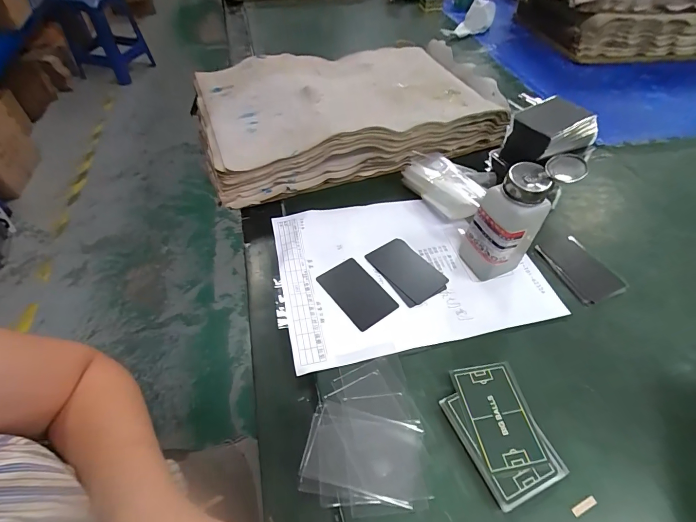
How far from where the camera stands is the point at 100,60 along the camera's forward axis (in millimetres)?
2177

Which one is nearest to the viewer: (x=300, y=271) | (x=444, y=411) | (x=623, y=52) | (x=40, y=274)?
(x=444, y=411)

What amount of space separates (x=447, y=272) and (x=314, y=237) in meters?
0.161

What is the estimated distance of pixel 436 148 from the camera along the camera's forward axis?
52.9 centimetres

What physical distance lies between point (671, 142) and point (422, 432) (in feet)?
2.298

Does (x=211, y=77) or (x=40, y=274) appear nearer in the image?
(x=211, y=77)

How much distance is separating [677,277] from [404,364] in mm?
357

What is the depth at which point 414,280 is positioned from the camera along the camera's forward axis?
407 mm

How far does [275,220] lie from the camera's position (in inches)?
17.71

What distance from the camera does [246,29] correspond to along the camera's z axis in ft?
2.930

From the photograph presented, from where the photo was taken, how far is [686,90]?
0.740 meters

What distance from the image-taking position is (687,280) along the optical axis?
1.404ft

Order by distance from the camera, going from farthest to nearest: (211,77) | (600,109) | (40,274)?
1. (40,274)
2. (600,109)
3. (211,77)

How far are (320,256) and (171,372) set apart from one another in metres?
0.956

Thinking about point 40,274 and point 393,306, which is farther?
point 40,274

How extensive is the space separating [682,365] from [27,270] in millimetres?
1784

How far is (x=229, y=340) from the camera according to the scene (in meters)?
1.185

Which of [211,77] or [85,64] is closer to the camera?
[211,77]

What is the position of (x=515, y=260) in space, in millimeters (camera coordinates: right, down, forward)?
(187, 0, 403)

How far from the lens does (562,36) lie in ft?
2.700

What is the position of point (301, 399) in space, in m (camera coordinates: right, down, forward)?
(-0.043, 0.127, 0.333)

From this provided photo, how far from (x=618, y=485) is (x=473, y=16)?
1023 millimetres

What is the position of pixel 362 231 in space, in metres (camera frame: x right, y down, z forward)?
(0.018, -0.037, 0.447)
